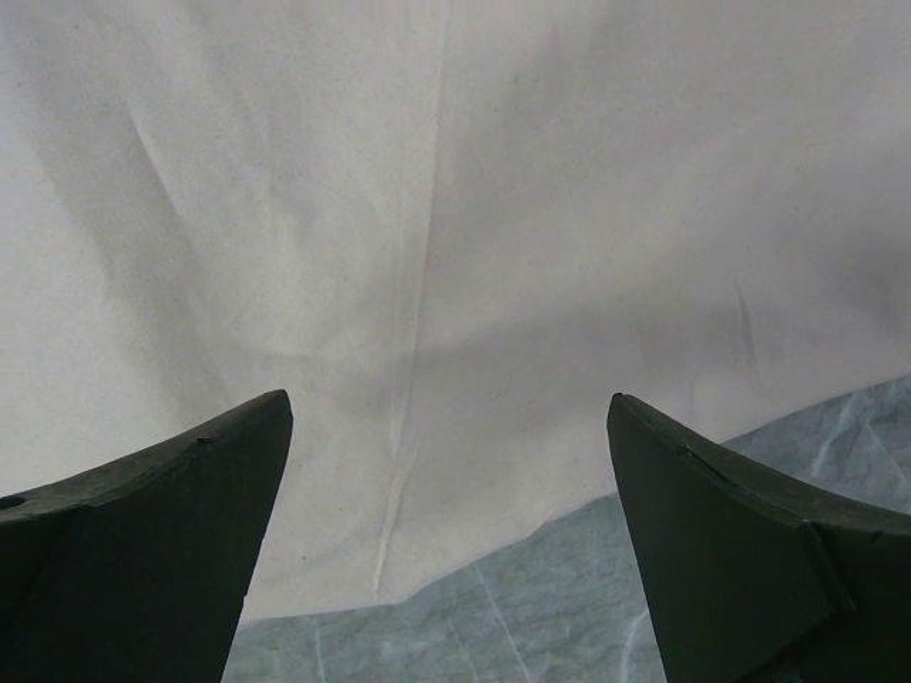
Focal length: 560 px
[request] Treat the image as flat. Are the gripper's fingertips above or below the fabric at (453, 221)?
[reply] below
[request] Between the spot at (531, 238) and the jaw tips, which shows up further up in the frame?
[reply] the spot at (531, 238)
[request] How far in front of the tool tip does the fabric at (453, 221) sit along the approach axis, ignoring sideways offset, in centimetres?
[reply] around 9.6 centimetres
